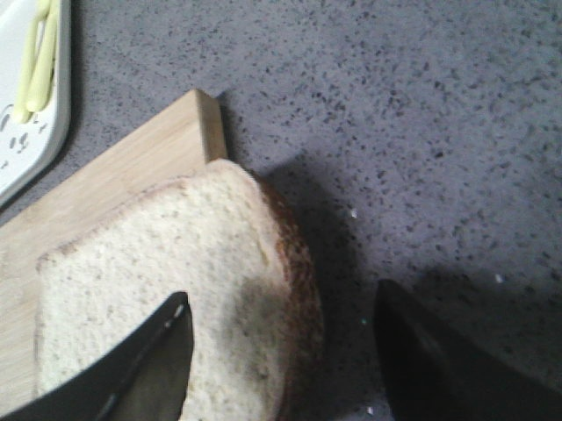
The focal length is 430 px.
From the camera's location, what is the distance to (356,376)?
0.460ft

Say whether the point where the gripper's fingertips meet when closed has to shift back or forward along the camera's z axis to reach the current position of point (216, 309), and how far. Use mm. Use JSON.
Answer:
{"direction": "forward", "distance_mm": 23}

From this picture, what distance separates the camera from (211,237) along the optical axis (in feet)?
0.49

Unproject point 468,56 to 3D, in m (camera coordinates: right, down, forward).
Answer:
(0.066, -0.050, 0.150)

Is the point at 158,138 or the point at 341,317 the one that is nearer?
the point at 341,317

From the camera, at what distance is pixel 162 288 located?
0.514 feet

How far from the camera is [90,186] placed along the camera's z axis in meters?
0.24

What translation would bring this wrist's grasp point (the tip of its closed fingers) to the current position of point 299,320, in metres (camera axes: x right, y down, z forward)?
(0.003, 0.002, 0.007)

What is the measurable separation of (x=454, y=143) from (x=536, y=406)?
0.10 metres

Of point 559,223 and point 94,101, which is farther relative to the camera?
point 94,101

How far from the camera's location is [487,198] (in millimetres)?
133

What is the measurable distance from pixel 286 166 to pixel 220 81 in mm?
73

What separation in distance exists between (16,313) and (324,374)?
19.5 centimetres

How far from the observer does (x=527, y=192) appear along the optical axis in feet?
0.42

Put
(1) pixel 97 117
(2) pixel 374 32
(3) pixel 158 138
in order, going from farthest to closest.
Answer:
1. (1) pixel 97 117
2. (3) pixel 158 138
3. (2) pixel 374 32

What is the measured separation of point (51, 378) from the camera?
0.18 meters

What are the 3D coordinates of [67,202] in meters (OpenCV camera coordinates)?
(-0.121, 0.001, 0.250)

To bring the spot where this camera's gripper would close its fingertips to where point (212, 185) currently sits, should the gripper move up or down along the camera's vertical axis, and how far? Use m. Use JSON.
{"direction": "up", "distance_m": 0.037}

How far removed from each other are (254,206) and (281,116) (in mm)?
66

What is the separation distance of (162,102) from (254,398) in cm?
18.3

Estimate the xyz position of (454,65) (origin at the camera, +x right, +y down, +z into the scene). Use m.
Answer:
(0.061, -0.047, 0.152)

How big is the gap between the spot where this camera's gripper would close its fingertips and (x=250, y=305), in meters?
0.02

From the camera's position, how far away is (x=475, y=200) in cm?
13.5

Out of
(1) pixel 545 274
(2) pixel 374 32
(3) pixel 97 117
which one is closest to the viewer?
(1) pixel 545 274

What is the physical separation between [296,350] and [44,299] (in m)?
0.14

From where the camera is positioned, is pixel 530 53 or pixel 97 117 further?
pixel 97 117

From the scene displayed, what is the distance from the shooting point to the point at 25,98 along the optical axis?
351 millimetres
